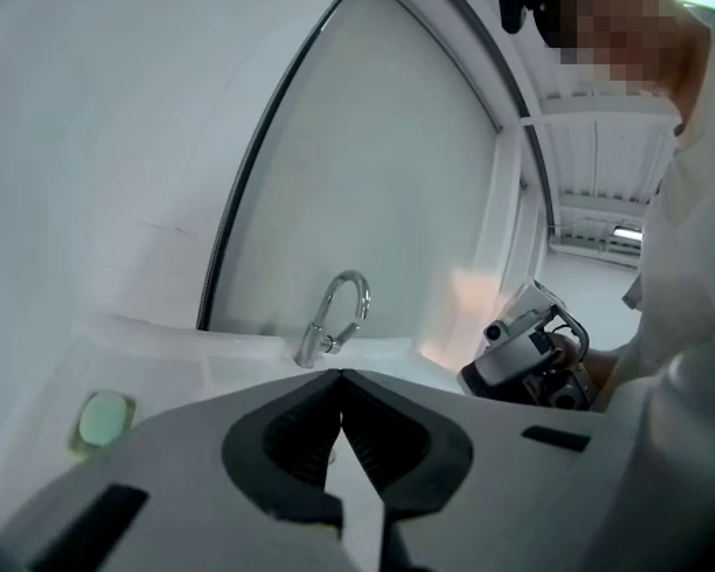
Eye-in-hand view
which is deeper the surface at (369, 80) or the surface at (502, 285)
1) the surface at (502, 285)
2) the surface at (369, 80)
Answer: 1) the surface at (502, 285)
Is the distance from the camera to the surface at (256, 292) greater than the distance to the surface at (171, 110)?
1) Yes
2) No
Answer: 1) Yes
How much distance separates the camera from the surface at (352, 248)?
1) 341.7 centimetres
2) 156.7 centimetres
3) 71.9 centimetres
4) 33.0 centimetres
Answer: 3) 71.9 centimetres
